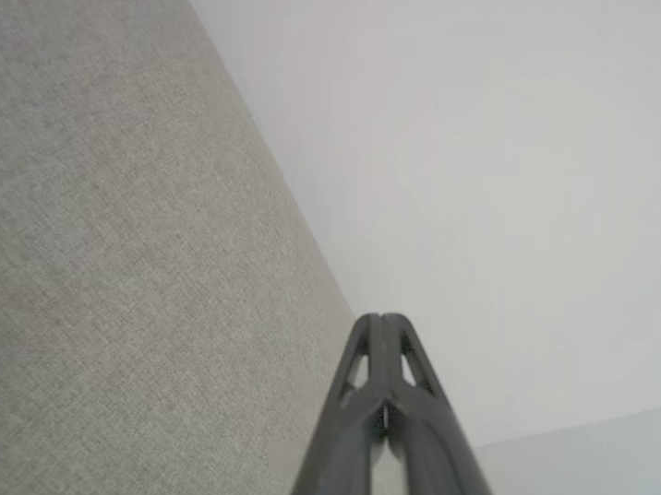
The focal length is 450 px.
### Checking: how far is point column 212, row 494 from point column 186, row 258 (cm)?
About 11.2 cm.

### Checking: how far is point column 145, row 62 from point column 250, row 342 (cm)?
About 17.2 cm.

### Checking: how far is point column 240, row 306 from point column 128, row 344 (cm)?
About 7.2 cm.

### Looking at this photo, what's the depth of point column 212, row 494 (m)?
I'd say 0.201 m.

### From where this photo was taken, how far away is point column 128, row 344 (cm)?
Looks like 19.5 cm.

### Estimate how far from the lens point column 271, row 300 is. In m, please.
Roughly 0.285 m from the viewpoint.

